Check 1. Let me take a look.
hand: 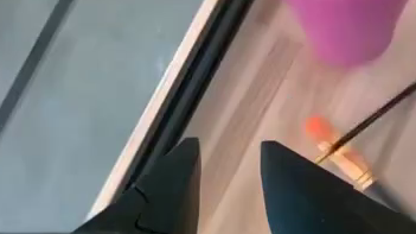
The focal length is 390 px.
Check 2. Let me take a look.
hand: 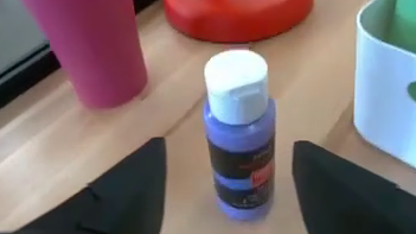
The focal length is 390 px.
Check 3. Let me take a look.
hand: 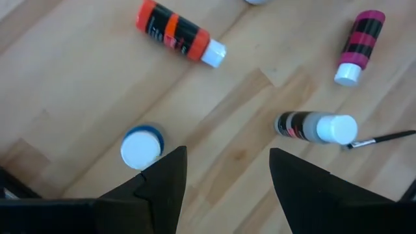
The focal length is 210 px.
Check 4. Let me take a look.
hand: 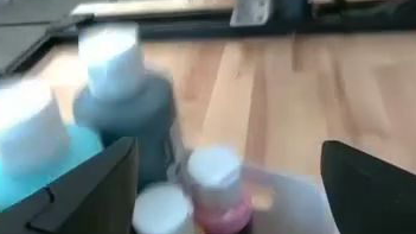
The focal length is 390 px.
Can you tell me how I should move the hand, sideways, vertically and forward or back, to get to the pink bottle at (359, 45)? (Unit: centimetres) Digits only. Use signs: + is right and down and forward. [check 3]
18.3, -5.2, 19.1
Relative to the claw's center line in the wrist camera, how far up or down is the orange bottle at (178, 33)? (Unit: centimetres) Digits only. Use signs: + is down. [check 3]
-6.5
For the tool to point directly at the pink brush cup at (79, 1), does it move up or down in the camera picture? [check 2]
up
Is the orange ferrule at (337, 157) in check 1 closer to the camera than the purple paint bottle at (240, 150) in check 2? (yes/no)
No
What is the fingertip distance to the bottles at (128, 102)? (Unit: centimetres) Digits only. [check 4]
7.4
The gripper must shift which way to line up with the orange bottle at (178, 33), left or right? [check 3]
left
